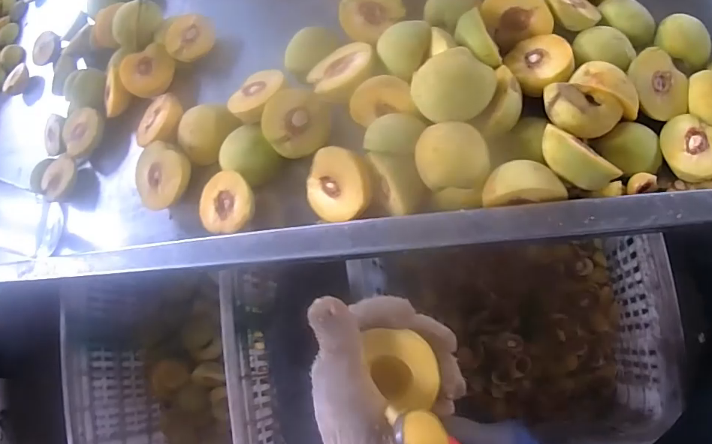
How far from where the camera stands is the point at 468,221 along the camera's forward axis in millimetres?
327

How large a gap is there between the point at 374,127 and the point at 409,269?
400 mm

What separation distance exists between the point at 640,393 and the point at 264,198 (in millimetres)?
541

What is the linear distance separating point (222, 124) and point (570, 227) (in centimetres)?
33.6

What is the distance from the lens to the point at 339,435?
264mm

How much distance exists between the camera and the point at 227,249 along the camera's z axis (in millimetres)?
386

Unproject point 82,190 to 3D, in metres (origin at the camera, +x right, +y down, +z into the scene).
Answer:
(-0.363, -0.046, 0.535)

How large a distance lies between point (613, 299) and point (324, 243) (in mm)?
478

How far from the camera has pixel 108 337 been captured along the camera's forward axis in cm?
73.8

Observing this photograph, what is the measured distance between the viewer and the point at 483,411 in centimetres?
65.8

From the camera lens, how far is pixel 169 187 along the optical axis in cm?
44.2

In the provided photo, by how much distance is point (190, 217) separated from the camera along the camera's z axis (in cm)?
47.1

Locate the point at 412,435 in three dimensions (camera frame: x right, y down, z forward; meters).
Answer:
(0.032, 0.121, 0.240)

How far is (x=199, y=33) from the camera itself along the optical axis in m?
0.505

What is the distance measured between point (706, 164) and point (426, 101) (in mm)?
245

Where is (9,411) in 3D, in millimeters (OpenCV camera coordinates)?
(-1094, 571, 1047)

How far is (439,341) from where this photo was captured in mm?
279
